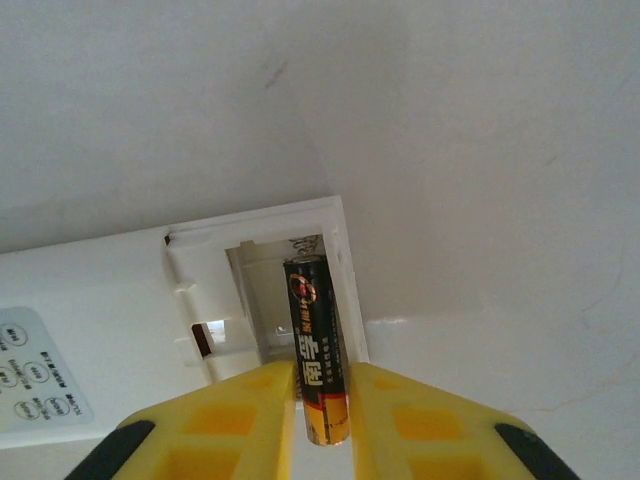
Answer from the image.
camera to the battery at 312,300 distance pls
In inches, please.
Around 3.3 inches.

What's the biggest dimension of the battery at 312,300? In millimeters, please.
Around 45 millimeters long.

